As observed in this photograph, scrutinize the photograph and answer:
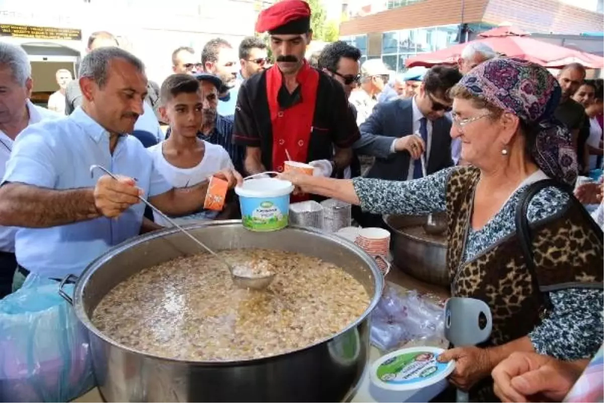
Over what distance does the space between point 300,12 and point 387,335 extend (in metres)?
1.96

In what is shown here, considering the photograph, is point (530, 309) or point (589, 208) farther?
point (589, 208)

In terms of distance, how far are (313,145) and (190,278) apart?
54.8 inches

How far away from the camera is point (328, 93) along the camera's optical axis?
2832 millimetres

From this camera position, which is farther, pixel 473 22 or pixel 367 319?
pixel 473 22

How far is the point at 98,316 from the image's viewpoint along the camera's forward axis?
148 cm

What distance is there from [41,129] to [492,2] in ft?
50.3

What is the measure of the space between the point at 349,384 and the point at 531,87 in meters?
1.00

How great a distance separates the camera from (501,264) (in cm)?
135

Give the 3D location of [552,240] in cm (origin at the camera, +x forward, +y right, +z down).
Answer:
(124, 71, 11)

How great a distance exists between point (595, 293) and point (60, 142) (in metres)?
1.95

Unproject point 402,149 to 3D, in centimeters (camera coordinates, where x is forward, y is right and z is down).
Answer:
(294, 68, -35)

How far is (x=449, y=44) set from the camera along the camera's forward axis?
16.1m

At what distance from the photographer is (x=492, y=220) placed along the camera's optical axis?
1417 mm

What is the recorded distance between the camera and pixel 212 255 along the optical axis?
1.91 m

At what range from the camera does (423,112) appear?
3.15 m

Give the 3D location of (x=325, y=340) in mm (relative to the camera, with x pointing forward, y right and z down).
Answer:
(949, 52, 304)

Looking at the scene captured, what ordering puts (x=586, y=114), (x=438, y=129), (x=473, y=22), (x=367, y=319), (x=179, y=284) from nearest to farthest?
1. (x=367, y=319)
2. (x=179, y=284)
3. (x=438, y=129)
4. (x=586, y=114)
5. (x=473, y=22)

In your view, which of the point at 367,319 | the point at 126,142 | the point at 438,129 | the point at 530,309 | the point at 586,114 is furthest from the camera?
the point at 586,114

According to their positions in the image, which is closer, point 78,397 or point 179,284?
point 78,397

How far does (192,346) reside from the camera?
1.30 metres

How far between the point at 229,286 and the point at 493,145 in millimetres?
1072

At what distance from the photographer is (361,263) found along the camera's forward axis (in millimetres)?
1591
